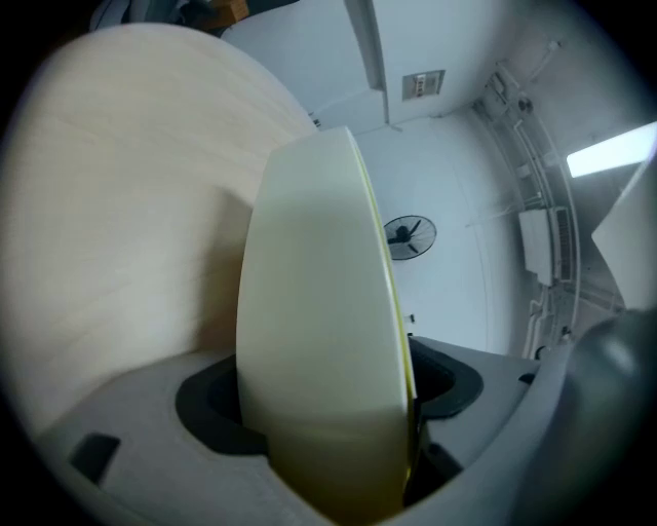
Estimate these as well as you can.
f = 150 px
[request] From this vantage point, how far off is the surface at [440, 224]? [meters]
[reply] Roughly 1.87 m.
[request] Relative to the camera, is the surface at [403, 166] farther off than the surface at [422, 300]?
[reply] No.
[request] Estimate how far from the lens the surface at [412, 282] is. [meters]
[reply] About 2.16 m.
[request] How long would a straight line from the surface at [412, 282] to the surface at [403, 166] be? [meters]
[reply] 1.67 m
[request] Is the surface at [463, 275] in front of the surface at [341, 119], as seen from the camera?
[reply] No.
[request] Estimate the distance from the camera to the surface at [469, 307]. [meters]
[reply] The surface at [469, 307] sits about 1.91 m away.
